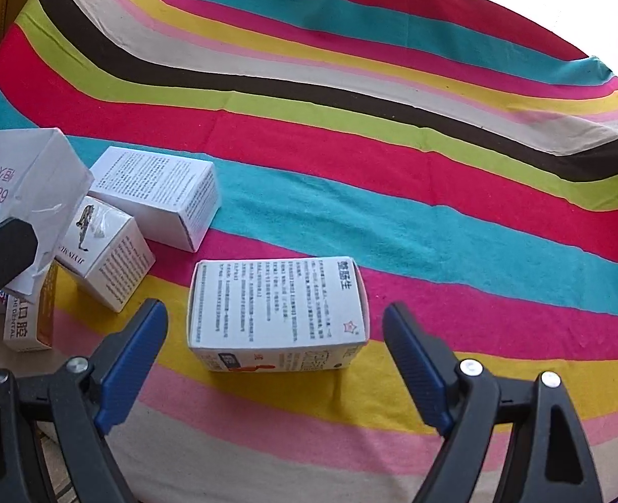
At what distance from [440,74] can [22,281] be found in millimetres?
491

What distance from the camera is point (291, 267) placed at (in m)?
0.127

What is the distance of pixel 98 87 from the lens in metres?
0.270

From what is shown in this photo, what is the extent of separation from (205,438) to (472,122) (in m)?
0.377

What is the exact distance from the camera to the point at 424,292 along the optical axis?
0.172 m

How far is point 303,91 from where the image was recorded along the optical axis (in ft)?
0.968

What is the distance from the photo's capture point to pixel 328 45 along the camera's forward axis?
0.377m

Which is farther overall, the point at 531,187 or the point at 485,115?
the point at 485,115

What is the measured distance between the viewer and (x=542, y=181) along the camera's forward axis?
0.255 metres

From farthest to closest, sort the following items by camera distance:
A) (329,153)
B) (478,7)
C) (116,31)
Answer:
1. (478,7)
2. (116,31)
3. (329,153)

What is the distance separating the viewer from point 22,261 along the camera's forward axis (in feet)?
0.238

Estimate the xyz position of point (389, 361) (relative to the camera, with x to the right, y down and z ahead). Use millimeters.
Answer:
(42, 56, 149)

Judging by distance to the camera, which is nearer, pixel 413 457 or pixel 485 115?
pixel 413 457

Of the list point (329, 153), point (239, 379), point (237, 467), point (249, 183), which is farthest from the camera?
point (329, 153)

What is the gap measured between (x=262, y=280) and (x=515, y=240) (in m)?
0.197

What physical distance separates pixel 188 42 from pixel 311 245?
14.16 inches

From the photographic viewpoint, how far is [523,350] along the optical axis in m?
0.153

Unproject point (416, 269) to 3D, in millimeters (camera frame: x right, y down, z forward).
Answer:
(65, 12, 181)

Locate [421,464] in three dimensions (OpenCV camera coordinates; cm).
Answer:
(5.7, 10.5, 11.8)

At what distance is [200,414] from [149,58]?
404 mm

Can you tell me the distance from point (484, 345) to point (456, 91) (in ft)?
1.114

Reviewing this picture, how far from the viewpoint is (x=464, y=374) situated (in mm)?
74

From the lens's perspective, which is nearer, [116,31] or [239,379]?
[239,379]
